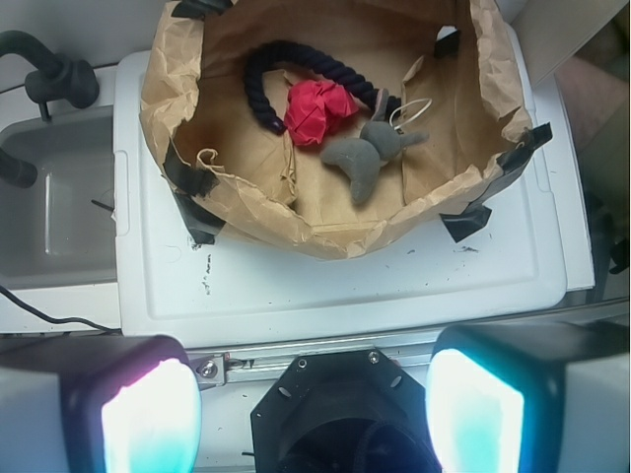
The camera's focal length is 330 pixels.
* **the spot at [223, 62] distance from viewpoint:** 30 centimeters.
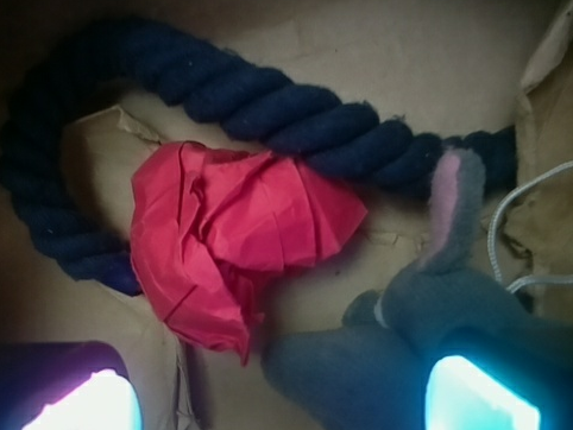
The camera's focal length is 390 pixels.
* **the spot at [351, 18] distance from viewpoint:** 12 centimeters.
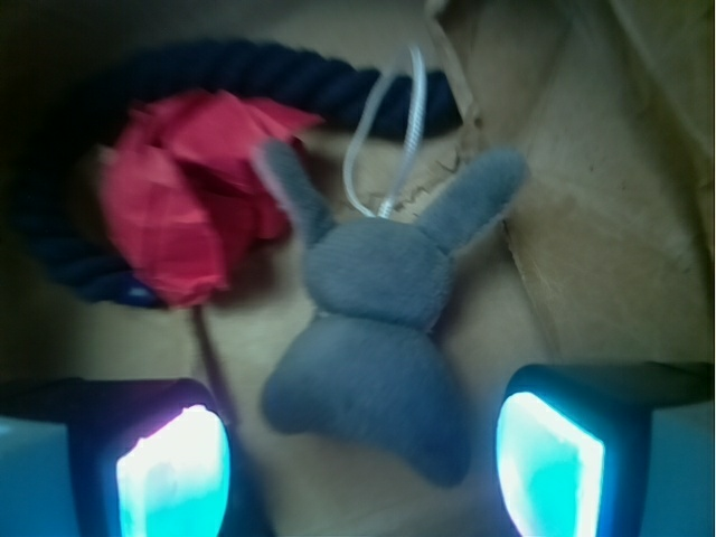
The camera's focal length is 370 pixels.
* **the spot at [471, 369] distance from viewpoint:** 11 centimeters.
